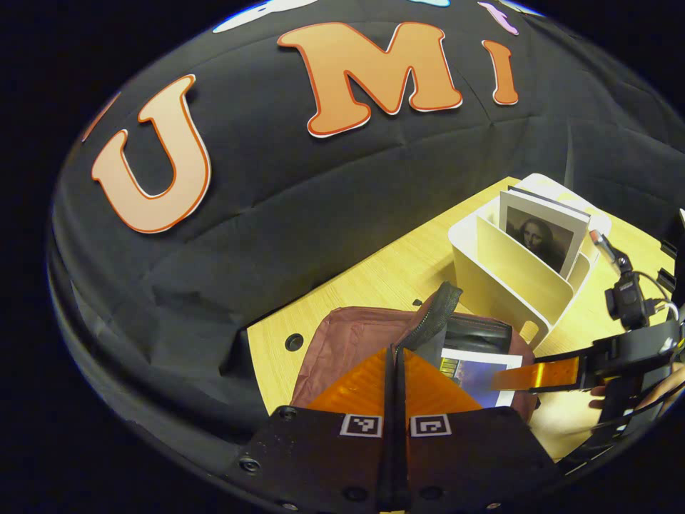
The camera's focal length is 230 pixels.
Taking depth into account, pixel 442,387 and pixel 261,313 are 595 mm apart.
Taking depth into account, pixel 442,385 and pixel 300,224 are 437 mm apart.
Taking depth into account, pixel 394,425 and pixel 477,218 are 404 mm apart.
Relative to the camera, pixel 442,385 sits at a depth of 84 mm.
